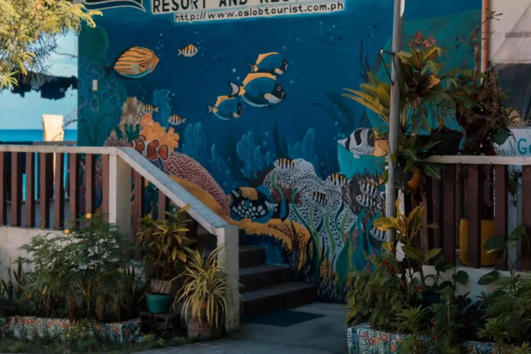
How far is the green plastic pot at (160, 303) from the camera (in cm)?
828.1
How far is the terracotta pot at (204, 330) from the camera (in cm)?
810.9
